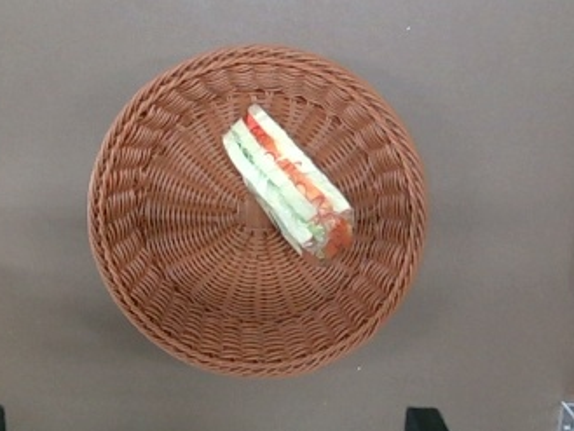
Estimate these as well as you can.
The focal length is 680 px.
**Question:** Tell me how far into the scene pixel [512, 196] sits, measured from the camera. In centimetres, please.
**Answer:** 63.3 cm

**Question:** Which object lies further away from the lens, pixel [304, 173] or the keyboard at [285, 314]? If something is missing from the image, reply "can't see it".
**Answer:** can't see it

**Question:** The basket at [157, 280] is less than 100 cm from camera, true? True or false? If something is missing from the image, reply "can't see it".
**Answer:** True

